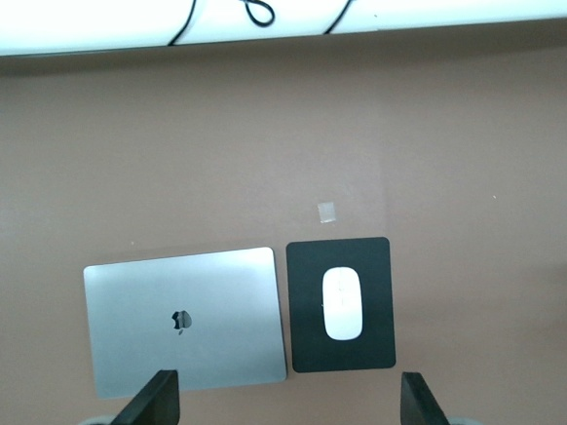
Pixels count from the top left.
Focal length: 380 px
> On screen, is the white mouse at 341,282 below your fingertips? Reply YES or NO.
NO
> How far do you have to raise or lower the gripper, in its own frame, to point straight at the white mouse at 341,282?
1.7 in down
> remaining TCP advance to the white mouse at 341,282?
16.8 in
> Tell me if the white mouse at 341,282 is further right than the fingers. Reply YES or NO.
YES
